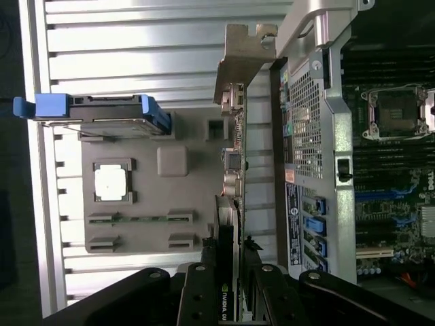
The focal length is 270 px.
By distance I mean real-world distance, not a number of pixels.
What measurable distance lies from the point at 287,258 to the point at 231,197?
27.9cm

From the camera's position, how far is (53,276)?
0.401 metres

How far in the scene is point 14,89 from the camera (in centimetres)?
127.3

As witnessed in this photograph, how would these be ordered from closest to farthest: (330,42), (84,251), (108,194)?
(330,42)
(108,194)
(84,251)

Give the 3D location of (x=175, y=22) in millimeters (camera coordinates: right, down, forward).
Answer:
(-61, -211, 389)

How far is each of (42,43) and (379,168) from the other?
0.526 m

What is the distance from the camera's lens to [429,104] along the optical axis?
1.222 ft

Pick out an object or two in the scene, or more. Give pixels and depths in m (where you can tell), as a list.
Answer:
- gpu (237, 146)
- holder (146, 234): 0.391 m

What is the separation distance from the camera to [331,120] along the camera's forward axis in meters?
0.231

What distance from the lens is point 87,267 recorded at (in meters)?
0.400

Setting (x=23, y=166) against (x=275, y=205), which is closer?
(x=275, y=205)

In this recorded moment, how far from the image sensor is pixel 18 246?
4.187 feet

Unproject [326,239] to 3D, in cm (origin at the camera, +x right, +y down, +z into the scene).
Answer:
(10.4, 7.0, 25.4)

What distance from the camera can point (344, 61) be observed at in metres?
0.375

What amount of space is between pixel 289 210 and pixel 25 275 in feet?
4.696

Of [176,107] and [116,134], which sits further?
[176,107]

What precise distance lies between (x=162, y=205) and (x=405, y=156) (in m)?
0.361

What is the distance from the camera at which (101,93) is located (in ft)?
1.289
